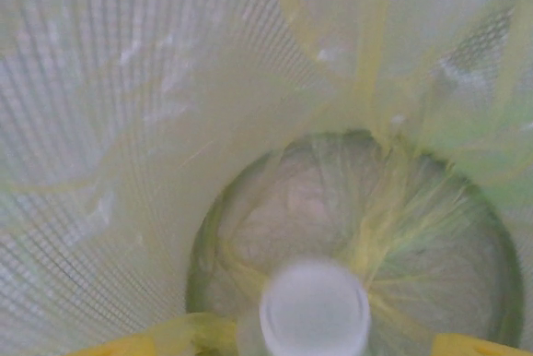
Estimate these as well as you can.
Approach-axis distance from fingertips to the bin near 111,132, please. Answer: Roughly 45 millimetres
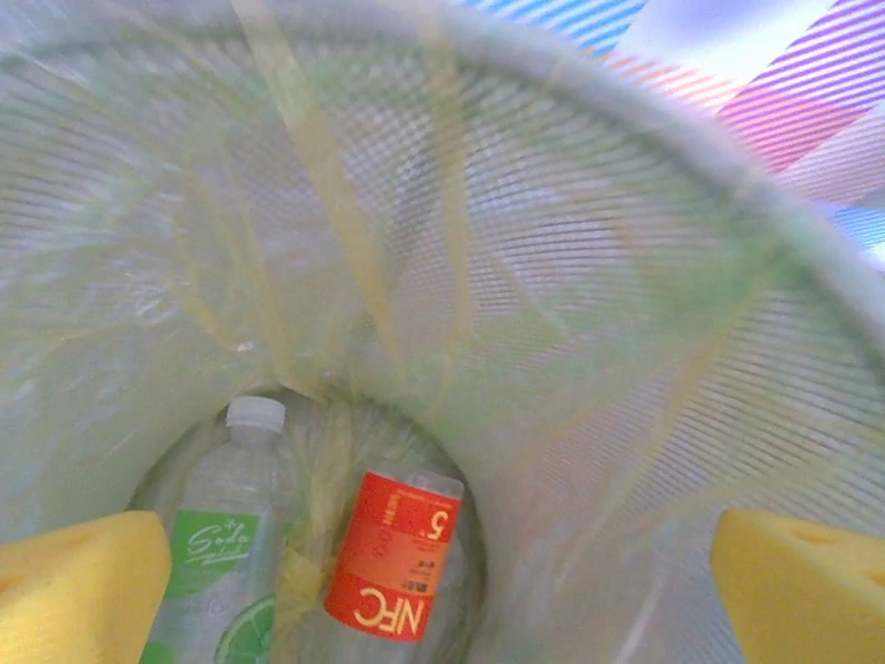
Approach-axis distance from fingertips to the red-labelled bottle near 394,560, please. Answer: Roughly 136 millimetres
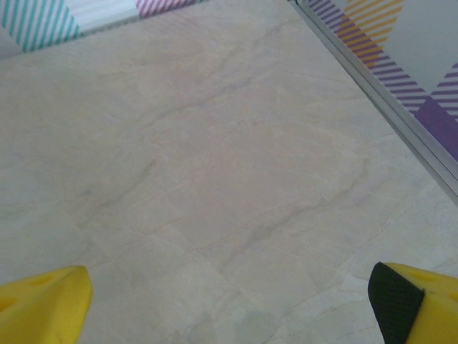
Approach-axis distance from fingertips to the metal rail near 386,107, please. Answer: Roughly 277 millimetres
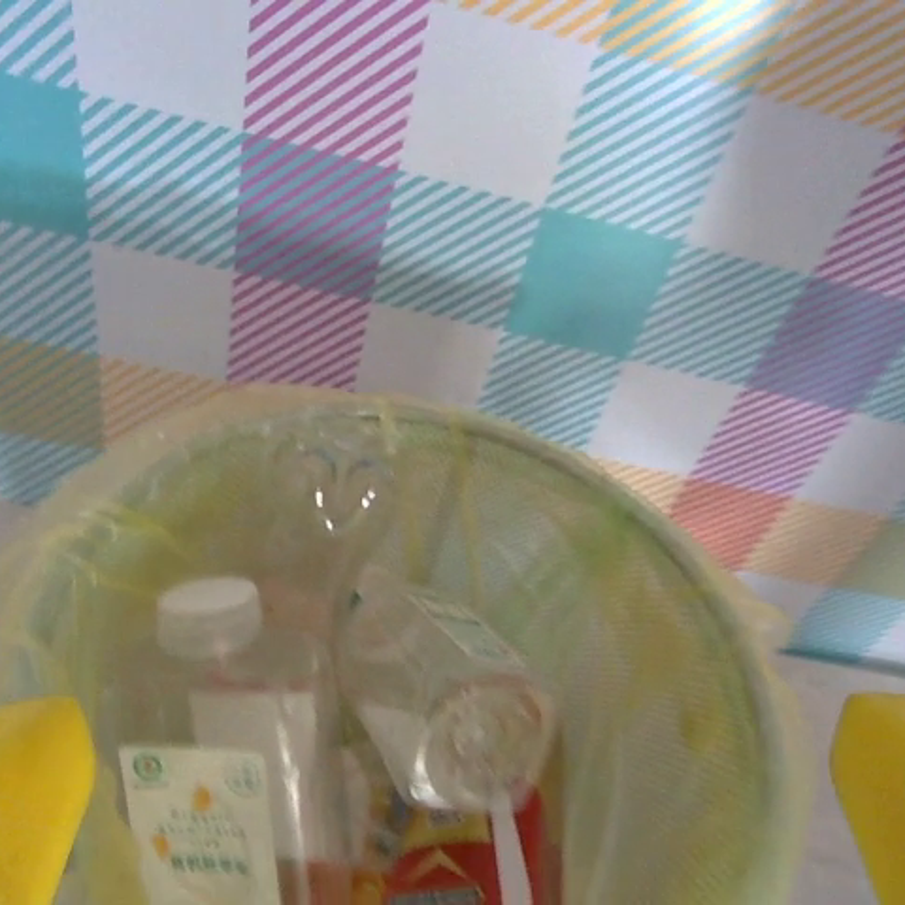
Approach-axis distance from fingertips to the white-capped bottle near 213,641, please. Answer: Roughly 156 millimetres
